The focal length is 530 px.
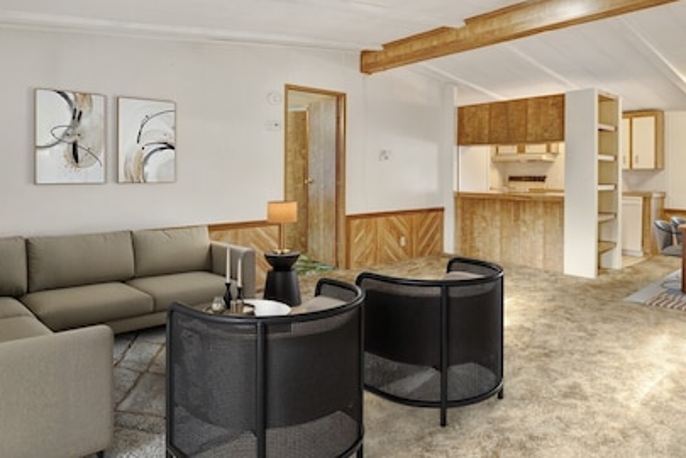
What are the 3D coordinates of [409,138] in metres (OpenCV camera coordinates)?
(0.99, -1.34, 7.64)

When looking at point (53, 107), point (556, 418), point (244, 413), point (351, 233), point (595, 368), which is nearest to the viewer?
point (244, 413)

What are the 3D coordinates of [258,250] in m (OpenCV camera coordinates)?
(-0.93, 0.23, 6.25)

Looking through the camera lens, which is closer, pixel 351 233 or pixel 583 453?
pixel 583 453

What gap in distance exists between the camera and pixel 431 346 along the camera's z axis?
8.99ft

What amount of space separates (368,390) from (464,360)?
0.58m

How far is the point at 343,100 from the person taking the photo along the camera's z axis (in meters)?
6.90

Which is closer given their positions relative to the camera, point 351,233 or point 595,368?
point 595,368

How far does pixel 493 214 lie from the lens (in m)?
7.56

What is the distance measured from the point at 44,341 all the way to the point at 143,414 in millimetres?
885

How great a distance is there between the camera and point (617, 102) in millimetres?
6423

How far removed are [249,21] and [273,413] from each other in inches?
144

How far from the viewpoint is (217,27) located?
493 centimetres

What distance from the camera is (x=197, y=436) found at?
239 centimetres

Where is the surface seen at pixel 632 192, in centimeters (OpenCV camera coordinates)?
(470, -58, 794)

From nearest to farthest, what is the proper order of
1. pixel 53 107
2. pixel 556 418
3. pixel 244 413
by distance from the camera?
pixel 244 413
pixel 556 418
pixel 53 107

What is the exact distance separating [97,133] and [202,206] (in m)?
1.21

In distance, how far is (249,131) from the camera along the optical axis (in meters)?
6.11

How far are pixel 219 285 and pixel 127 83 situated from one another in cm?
220

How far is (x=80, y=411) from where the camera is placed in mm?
2501

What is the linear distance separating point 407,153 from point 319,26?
119 inches

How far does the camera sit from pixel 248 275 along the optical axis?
4.78 m

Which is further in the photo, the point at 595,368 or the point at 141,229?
the point at 141,229
